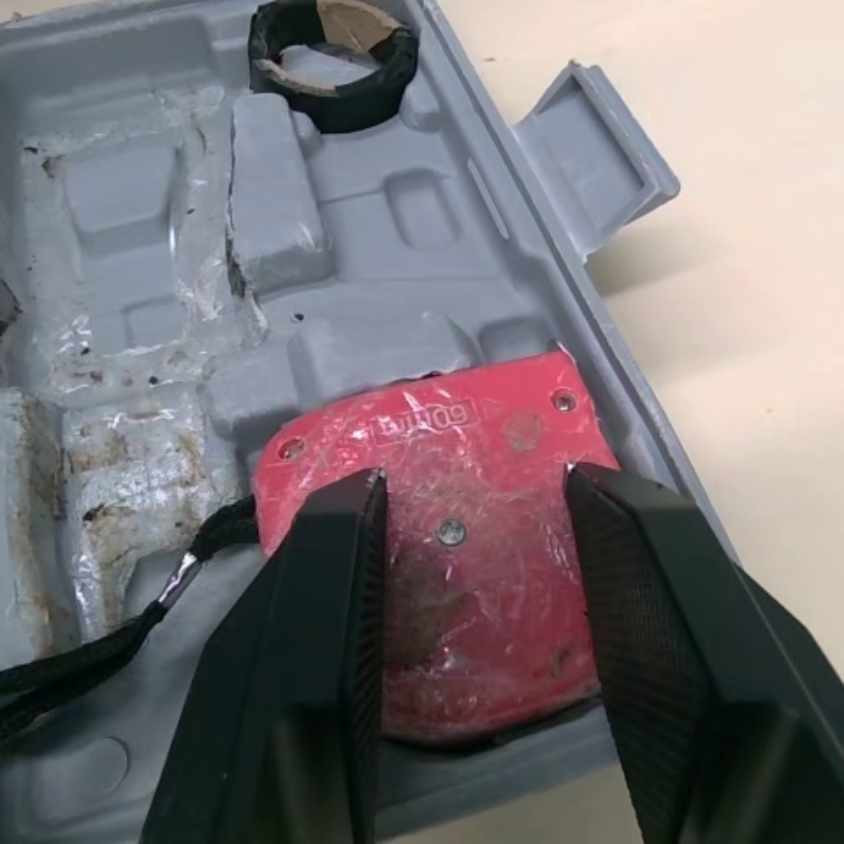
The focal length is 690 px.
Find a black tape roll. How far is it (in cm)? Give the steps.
Pixel: (354, 106)
Edge pixels: (250, 66), (415, 66)
Size in the image = 415 - 250 = 165 px
Actual size ≈ 4.1 cm
Distance = focal length · actual size / size in the image = 690 · 4.1 / 165 = 17.1 cm
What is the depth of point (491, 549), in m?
0.102
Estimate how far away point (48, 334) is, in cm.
14.5
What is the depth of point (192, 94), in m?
0.183
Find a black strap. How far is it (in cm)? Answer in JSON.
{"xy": [51, 681], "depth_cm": 9.6}
